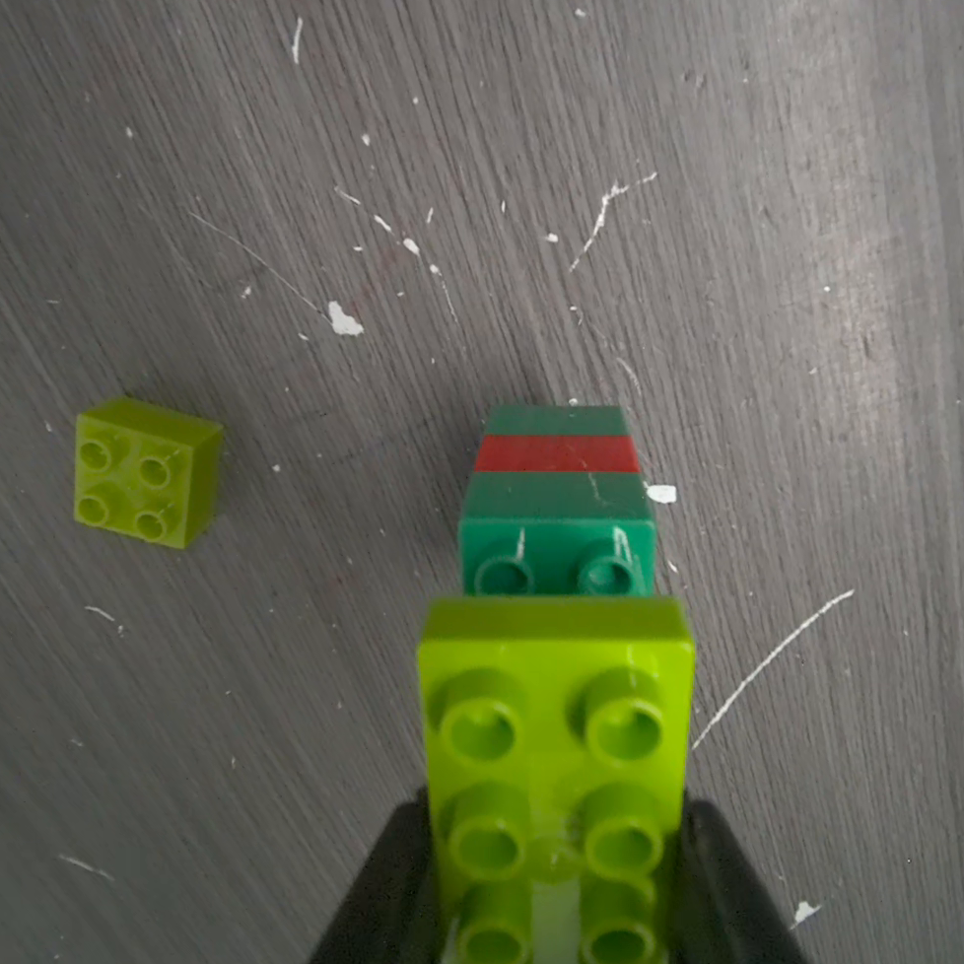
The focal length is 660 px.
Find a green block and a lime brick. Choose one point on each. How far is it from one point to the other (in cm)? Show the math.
Green block: pixel (147, 448), depth: about 18.3 cm
Lime brick: pixel (555, 682), depth: about 6.6 cm
Gap across the image: about 11.4 cm
Depth gap = 18.3 - 6.6 = 11.7 cm
Straight-line distance = sqrt(gap across the image^2 + depth gap^2) = sqrt(11.4^2 + 11.7^2) = 16.3 cm
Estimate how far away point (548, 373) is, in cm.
19.1
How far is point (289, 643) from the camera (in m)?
0.225
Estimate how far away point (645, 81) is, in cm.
16.6
